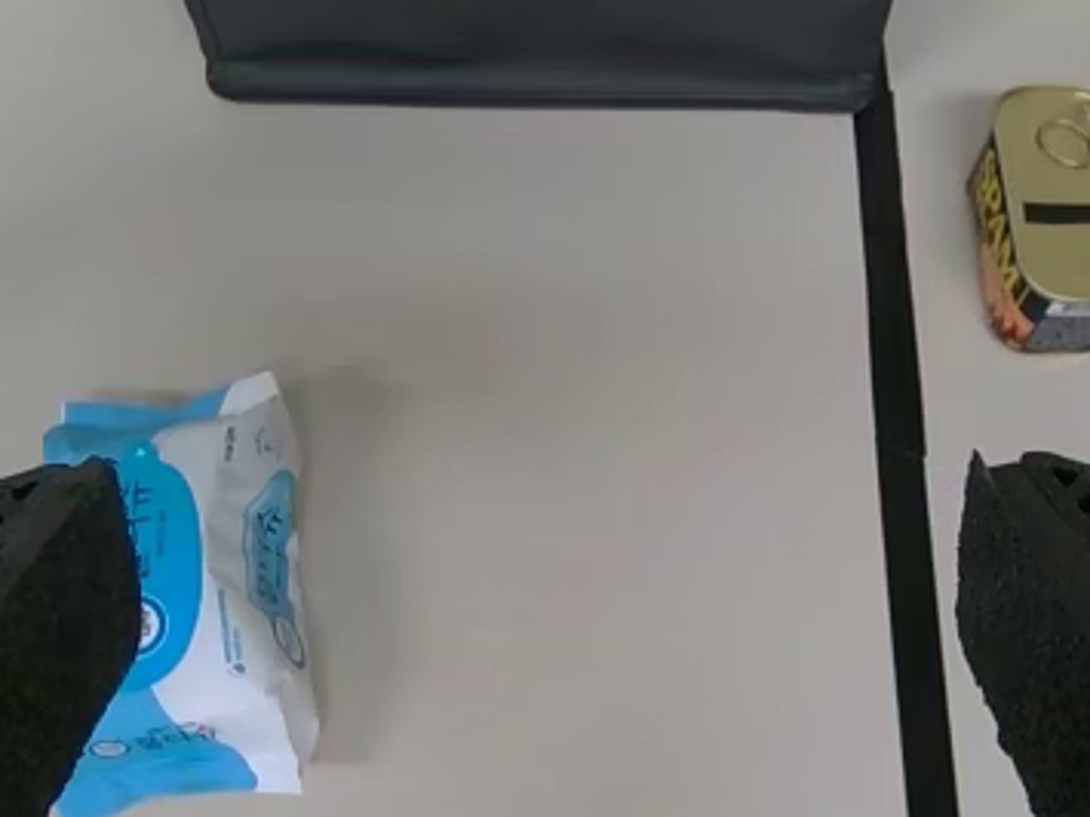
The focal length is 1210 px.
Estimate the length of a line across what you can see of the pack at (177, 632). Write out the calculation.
True size ≈ 14.5 cm
Edge pixels: (161, 401), (189, 793)
Size in the image = √((189 - 161)² + (793 - 401)²) = 393 px
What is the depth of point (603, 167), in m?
0.526
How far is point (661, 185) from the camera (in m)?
0.522
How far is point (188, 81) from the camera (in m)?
0.542
